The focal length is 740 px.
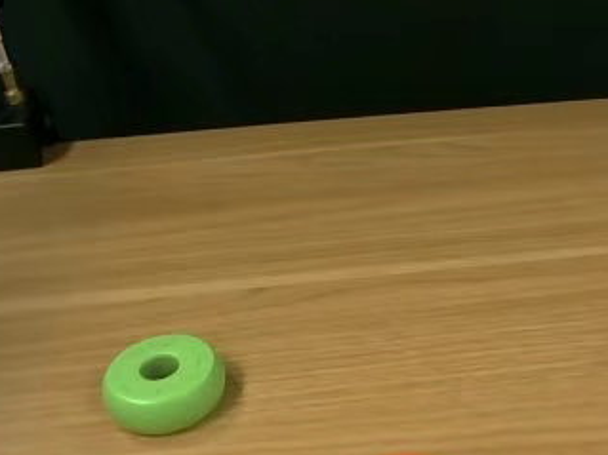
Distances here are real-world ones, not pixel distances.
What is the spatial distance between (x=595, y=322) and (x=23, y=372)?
11.14 inches

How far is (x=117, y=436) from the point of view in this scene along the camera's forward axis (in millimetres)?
324

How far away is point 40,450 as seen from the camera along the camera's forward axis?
322 millimetres

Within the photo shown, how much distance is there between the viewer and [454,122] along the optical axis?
58.9 centimetres

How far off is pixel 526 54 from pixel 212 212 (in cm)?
35.7

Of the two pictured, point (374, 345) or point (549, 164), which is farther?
point (549, 164)

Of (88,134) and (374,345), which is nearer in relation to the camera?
(374,345)

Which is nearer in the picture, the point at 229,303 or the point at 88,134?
the point at 229,303

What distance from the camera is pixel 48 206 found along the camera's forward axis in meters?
0.531

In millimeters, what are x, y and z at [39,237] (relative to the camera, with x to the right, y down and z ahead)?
(-166, 8, 493)

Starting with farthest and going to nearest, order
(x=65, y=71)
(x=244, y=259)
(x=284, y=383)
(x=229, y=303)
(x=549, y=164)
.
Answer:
(x=65, y=71) → (x=549, y=164) → (x=244, y=259) → (x=229, y=303) → (x=284, y=383)

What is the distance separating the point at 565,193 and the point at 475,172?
6.6 centimetres

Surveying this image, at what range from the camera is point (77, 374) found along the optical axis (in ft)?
1.201

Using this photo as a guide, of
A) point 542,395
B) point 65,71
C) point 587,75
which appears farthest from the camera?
point 65,71

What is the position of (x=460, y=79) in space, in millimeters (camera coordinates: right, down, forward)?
(147, -138, 702)

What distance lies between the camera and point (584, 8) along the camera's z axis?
2.173 feet

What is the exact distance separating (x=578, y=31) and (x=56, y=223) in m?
0.475

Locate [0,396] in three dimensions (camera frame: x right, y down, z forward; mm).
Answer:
(-142, 81, 357)

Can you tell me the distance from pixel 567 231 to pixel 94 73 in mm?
485

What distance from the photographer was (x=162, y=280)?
0.431 m

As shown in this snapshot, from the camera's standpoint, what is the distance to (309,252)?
1.448 ft

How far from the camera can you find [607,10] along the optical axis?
2.169 ft

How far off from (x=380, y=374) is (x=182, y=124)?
1.540 feet
